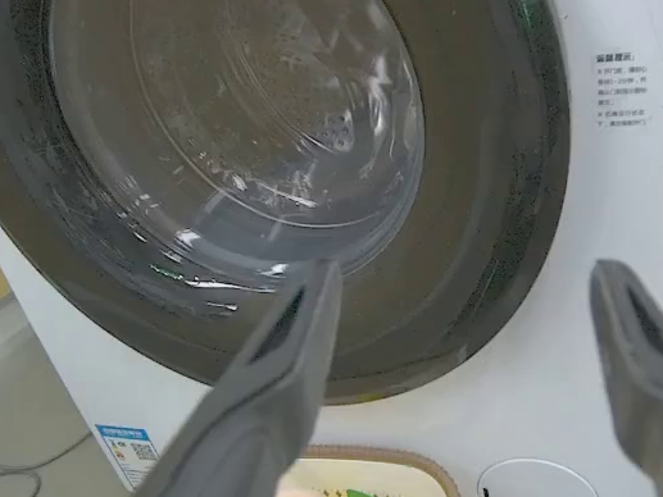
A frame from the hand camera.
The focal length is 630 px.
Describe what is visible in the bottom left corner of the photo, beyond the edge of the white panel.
A plain greyish floor with a thin cable lying on it.
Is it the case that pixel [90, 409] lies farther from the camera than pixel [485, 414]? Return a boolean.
true
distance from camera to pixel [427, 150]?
41.3 centimeters
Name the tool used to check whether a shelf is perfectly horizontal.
A spirit level
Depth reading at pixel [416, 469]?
56.2 centimeters
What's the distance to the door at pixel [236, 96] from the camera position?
52.1 centimeters
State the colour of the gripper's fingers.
The gripper's fingers are grey.
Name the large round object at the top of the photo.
A front-loading machine's glass door
